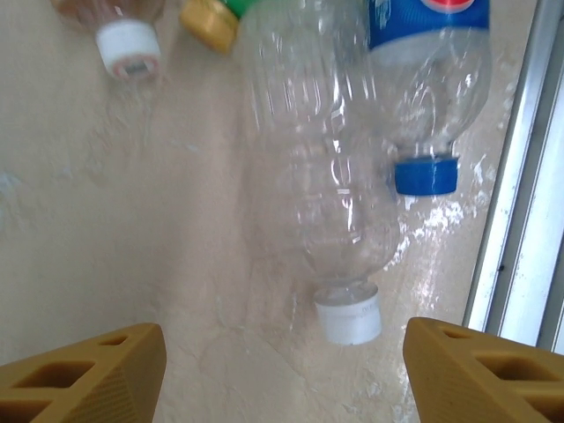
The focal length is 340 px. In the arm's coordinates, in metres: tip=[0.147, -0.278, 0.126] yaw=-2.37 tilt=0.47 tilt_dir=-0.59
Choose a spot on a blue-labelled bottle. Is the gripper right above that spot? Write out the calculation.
Blue-labelled bottle: pixel (427, 53)
Where the gripper would land: (299, 274)
Error right in the picture ≈ 0.058 m
Error up in the picture ≈ 0.104 m
Picture right, in the arm's axes = (cos(yaw), sin(yaw)) = (cos(-2.37), sin(-2.37)) = (-0.717, -0.697)
Picture up, in the arm's axes = (-sin(yaw), cos(yaw)) = (0.697, -0.717)
Move = error right × picture right + error up × picture up = 0.058 × (-0.717, -0.697) + 0.104 × (0.697, -0.717) = (0.031, -0.115) m
Goal = tip + move = (0.147, -0.278) + (0.031, -0.115) = (0.178, -0.393) m
Distance to move = √(0.031² + (-0.115)²) = 0.119 m
Lined up (within 0.02 m)? 0.119 ≥ 0.02, so no
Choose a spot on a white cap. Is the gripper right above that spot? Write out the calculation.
White cap: pixel (350, 318)
Where the gripper would land: (299, 274)
Error right in the picture ≈ 0.024 m
Error up in the picture ≈ -0.017 m
Picture right, in the arm's axes = (cos(yaw), sin(yaw)) = (cos(-2.37), sin(-2.37)) = (-0.717, -0.697)
Picture up, in the arm's axes = (-sin(yaw), cos(yaw)) = (0.697, -0.717)
Move = error right × picture right + error up × picture up = 0.024 × (-0.717, -0.697) + (-0.017) × (0.697, -0.717) = (-0.029, -0.005) m
Goal = tip + move = (0.147, -0.278) + (-0.029, -0.005) = (0.118, -0.283) m
Distance to move = √((-0.029)² + (-0.005)²) = 0.029 m
Lined up (within 0.02 m)? 0.029 ≥ 0.02, so no
